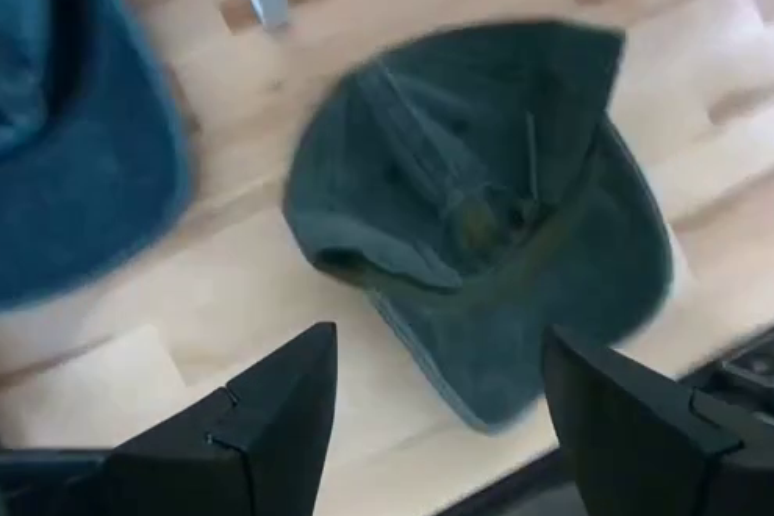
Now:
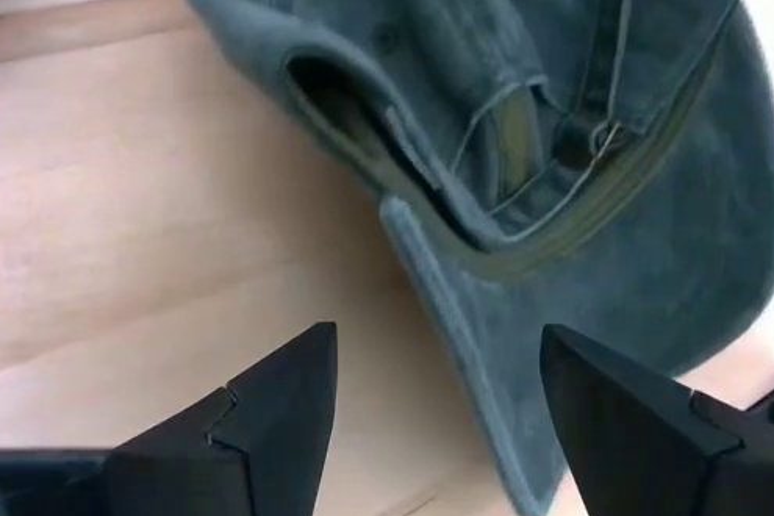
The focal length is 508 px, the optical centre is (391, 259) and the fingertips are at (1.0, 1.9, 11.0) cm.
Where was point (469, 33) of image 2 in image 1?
[430, 174]
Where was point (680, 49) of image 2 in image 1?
[572, 149]
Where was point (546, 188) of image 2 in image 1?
[499, 244]
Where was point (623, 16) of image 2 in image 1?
[530, 135]
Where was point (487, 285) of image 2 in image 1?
[453, 313]
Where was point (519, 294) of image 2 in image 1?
[482, 312]
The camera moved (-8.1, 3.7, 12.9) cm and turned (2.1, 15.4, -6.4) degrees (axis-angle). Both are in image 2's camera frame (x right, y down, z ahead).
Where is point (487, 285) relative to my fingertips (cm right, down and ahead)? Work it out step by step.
Same point in image 1: (453, 313)
Lens distortion: small
With the camera's turn undone = (453, 313) rotated by (-2.1, -15.4, 6.4) degrees = (308, 331)
Disparity in x = 308 - 487 = -179 px
Pixels from centre = 308 - 391 = -83 px
Depth = (focal length × move right - pixels from centre × move ahead) / disparity = (508 × (-8.1) - (-83) × 12.9) / (-179) = (-4114.8 - (-1070.7)) / (-179) = -3044.1 / (-179) = 17.0 cm
Right of the camera = (x - centre x) × depth / focal length = (487 - 391) × 17.0 / 508 = 3.2 cm
Down from the camera = (y - centre y) × depth / focal length = (285 - 259) × 17.0 / 508 = 0.9 cm
From the fingertips = (right, down, depth) - fingertips = (3.2, 0.9, 17.0) - (1.0, 1.9, 11.0) = (2.2, -1.0, 6.0) cm
Between the fingers? no
